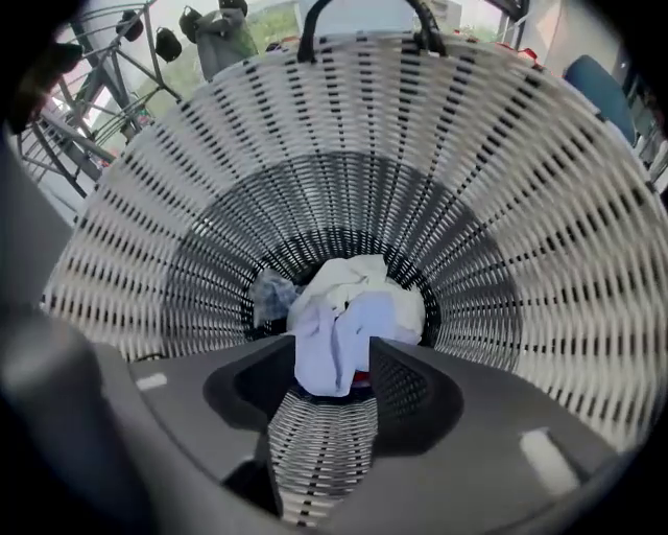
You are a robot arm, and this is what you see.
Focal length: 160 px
distance from camera to the clothes at x=351, y=315 in centimeters? Reply in plain English.
The distance from the camera to the clothes at x=351, y=315 is 22.9 cm.

For this image, determine the depth of pixel x=239, y=210. (Unit: centimeters) Reply in plain English.
The z-distance from the camera to pixel x=239, y=210 is 22.0 cm.

How far is pixel x=203, y=189 beyond pixel x=396, y=122 as seen from the camera in centimeters? Reply in plain English.
The difference in camera distance, pixel x=203, y=189 minus pixel x=396, y=122, is 4.2 cm.

Please tell me the depth of pixel x=261, y=319 as seen from the camera. (Unit: centimeters) Reply in plain English.
The camera sees pixel x=261, y=319 at a depth of 29.8 cm.

For the log: distance between the clothes at x=351, y=315 and pixel x=287, y=211 in centimeters? Reply in plain English.
Measured point to point, the clothes at x=351, y=315 and pixel x=287, y=211 are 20.5 cm apart.

What is the depth value of pixel x=205, y=334 in centimeters? Reply in plain English.
The distance from the camera to pixel x=205, y=334 is 18.9 cm.

